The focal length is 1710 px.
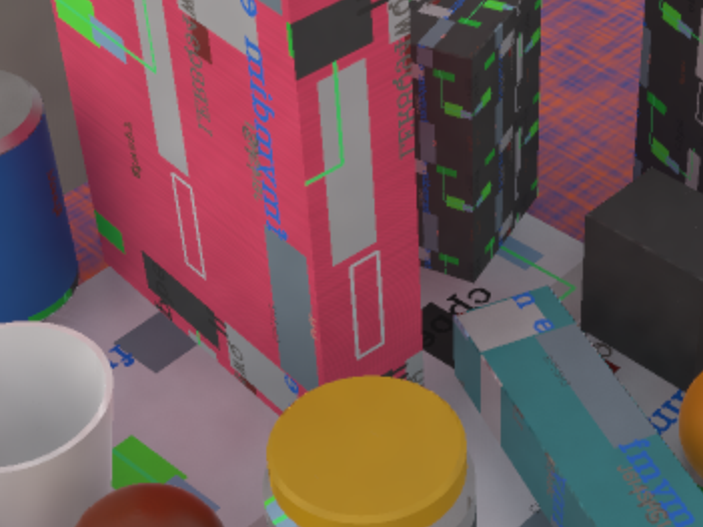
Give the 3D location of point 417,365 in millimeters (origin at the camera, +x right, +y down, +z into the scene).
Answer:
(29, 46, 759)

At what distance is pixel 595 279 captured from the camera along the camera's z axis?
2.562ft

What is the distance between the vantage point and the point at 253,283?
28.82 inches

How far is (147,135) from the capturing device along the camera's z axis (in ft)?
2.458

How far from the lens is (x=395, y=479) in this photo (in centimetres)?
58.7

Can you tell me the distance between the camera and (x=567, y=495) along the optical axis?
0.689m

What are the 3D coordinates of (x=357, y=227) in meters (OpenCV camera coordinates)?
(0.002, -0.014, 0.683)

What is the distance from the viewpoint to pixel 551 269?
0.844 meters

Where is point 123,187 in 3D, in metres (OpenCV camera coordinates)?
(-0.106, -0.035, 0.800)

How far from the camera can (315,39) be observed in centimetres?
61.5

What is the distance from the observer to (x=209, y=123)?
0.693 m

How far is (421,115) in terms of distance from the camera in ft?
2.580
